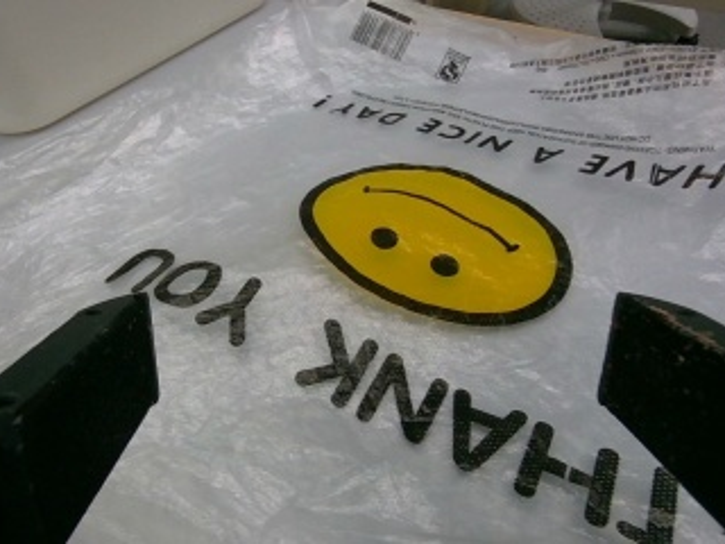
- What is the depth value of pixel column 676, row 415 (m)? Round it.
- 0.08 metres.
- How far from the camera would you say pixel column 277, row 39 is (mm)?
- 370 millimetres.
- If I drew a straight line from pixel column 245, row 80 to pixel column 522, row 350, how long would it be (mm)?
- 252 millimetres.
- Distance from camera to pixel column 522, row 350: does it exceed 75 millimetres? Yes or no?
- Yes.
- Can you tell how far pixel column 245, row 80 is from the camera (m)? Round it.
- 0.33 metres.
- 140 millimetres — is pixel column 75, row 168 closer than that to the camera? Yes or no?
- No.
